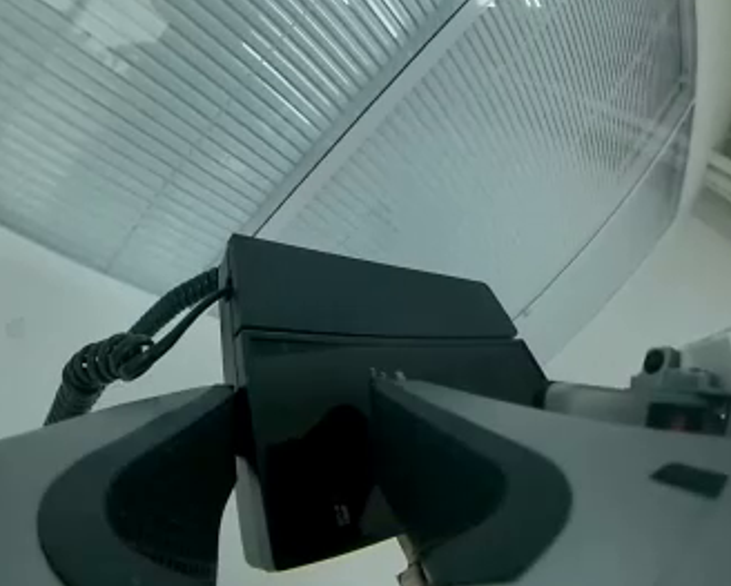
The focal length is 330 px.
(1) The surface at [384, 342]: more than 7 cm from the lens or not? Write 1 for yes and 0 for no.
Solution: 1
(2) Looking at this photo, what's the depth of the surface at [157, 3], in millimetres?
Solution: 249 mm
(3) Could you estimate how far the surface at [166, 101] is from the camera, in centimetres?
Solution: 33.7 cm
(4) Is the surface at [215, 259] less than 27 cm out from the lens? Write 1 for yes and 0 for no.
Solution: 0
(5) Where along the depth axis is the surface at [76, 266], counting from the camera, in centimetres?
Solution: 38.3 cm
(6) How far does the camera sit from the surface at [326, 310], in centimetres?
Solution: 12.1 cm
